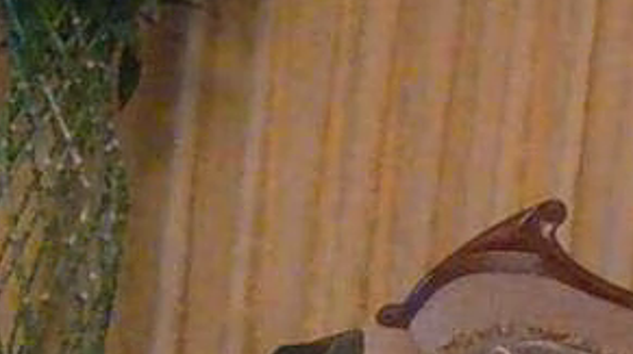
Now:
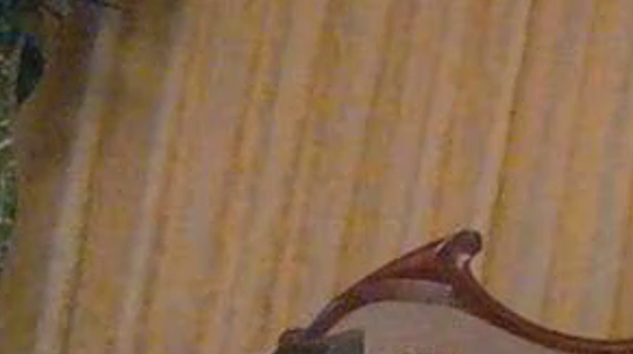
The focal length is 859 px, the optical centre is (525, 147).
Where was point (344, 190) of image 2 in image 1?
[430, 168]
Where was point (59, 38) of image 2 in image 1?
[153, 41]
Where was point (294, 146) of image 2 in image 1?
[379, 129]
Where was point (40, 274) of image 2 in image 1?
[154, 265]
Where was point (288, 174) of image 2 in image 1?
[375, 157]
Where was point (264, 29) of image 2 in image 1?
[342, 17]
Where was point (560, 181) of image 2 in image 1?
out of view
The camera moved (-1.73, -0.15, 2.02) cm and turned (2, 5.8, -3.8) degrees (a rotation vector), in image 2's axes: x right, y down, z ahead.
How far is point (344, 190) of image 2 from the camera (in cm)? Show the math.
In image 1: (430, 168)
Lens distortion: small
With the camera's turn undone = (430, 168) rotated by (-2, -5.8, 3.8) degrees = (338, 189)
Disparity in x = 338 − 344 = -6 px, too small to triangulate
Estimated depth ≈ 228.1 cm
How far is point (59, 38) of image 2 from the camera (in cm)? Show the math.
In image 1: (153, 41)
Lens distortion: small
With the camera's turn undone = (153, 41) rotated by (-2, -5.8, 3.8) degrees = (54, 38)
Disparity in x = 54 − 59 = -5 px, too small to triangulate
Estimated depth ≈ 221.4 cm
